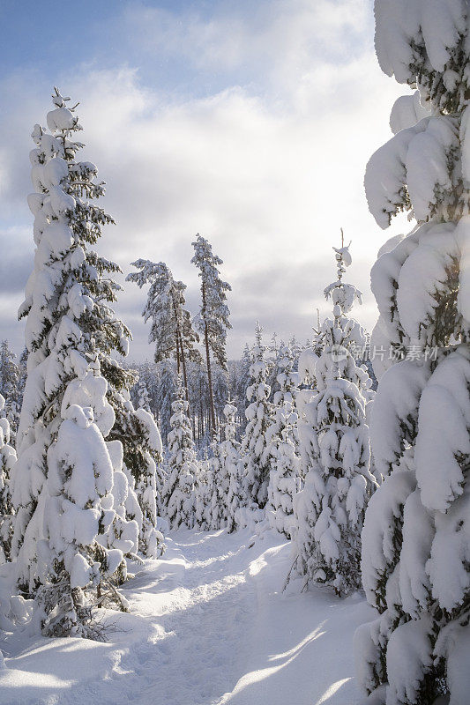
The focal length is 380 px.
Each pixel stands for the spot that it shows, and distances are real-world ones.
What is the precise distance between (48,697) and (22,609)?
2.85 m

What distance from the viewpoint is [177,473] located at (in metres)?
22.5

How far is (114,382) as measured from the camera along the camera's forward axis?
368 inches

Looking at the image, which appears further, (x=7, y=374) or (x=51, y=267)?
(x=7, y=374)

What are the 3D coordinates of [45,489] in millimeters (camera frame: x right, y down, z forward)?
(-3780, 2734, 7535)

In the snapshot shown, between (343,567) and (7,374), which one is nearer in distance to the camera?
(343,567)

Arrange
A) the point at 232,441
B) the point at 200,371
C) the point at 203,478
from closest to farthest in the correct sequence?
the point at 232,441, the point at 203,478, the point at 200,371

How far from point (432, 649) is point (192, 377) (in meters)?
67.3

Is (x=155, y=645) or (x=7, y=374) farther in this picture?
(x=7, y=374)

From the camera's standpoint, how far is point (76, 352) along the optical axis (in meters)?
7.84

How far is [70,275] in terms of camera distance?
8.47 m

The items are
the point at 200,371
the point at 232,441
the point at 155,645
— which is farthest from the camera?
the point at 200,371

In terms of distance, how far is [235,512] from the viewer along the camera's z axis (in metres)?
18.4

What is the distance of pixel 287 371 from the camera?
17.2m

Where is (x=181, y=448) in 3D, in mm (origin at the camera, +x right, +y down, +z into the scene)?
(-3138, 5582, 22047)

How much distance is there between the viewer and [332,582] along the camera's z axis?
802 centimetres

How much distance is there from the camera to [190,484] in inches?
871

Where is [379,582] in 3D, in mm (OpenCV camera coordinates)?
(1323, 2101, 3457)

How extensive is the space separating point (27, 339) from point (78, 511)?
385cm

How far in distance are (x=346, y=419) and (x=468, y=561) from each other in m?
5.62

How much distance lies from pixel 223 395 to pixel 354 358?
62.5 m

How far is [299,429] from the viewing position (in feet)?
28.8

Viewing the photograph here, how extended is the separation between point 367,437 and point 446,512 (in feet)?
17.6
